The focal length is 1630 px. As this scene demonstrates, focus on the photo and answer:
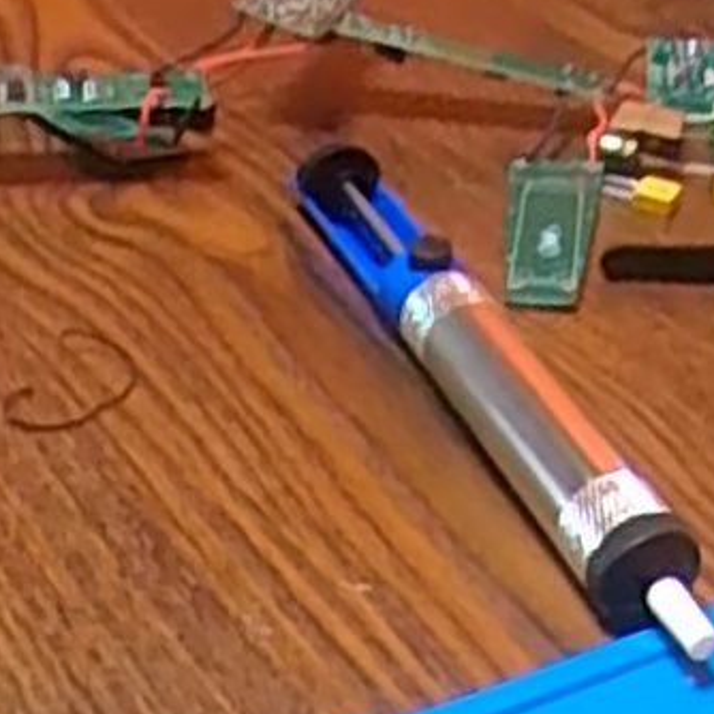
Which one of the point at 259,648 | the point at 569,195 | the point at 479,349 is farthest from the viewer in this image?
the point at 569,195

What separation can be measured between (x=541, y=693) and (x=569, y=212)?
172mm

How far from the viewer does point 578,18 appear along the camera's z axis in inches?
21.52

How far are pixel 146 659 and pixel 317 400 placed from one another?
0.081 metres

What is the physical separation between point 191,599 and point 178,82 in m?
0.169

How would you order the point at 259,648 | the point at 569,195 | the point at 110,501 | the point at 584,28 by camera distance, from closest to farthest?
the point at 259,648 < the point at 110,501 < the point at 569,195 < the point at 584,28

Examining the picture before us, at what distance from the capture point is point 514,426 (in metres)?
0.305

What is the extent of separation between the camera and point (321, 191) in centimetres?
38.4

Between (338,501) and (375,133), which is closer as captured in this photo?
(338,501)

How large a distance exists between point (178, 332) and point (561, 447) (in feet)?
0.286

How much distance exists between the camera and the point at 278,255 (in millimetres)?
373

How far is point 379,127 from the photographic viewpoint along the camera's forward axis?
44.0cm

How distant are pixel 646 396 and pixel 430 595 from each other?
0.263 ft

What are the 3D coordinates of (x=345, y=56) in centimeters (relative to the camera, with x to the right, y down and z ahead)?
(-0.3, -8.0, 44.1)

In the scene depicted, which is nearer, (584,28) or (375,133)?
(375,133)

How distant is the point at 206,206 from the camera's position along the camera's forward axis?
1.290 feet

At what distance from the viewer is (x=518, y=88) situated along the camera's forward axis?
1.464 ft

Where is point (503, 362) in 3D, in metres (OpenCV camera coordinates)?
(0.028, 0.001, 0.318)

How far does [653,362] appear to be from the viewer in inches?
13.44

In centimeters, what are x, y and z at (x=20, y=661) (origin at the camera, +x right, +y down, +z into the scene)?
(-5.1, 4.7, 25.2)

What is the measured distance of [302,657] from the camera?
25.6 cm

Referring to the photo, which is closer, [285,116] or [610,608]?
[610,608]

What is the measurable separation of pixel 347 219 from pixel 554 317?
0.195 feet
